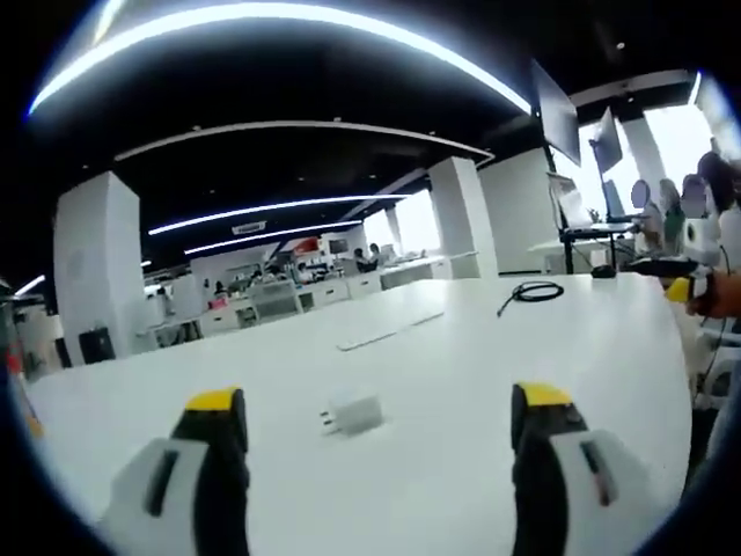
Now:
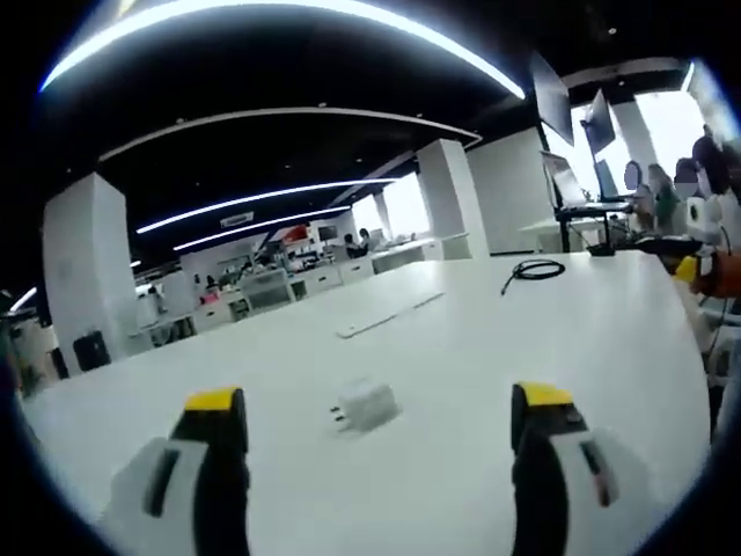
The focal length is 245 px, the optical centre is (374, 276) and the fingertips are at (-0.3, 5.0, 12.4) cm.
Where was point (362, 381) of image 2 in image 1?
[356, 392]
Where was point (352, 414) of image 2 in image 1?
[340, 419]
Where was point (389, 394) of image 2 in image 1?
[377, 403]
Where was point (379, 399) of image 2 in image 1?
[368, 407]
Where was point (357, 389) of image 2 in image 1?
[348, 398]
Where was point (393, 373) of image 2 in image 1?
[385, 386]
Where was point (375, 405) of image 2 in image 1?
[364, 413]
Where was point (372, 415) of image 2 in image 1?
[359, 421]
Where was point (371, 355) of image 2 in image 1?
[367, 368]
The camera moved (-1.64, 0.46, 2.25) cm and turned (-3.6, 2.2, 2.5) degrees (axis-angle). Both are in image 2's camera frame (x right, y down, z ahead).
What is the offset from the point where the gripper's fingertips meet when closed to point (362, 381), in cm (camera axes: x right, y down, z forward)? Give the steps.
Match in image 1: (356, 392)
Lens distortion: too large to triangulate
Depth: about 23.5 cm
Right of the camera: about -1.2 cm
Down from the camera: about 10.8 cm
Offset = (right, down, depth) - fingertips = (-1.2, 10.8, 23.5) - (-0.3, 5.0, 12.4) = (-0.9, 5.8, 11.1) cm
Between the fingers? no
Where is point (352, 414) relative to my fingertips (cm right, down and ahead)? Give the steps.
Match in image 1: (340, 419)
Lens distortion: too large to triangulate
Depth: about 20.8 cm
Right of the camera: about -2.2 cm
Down from the camera: about 13.2 cm
Offset = (right, down, depth) - fingertips = (-2.2, 13.2, 20.8) - (-0.3, 5.0, 12.4) = (-1.9, 8.2, 8.4) cm
Between the fingers? no
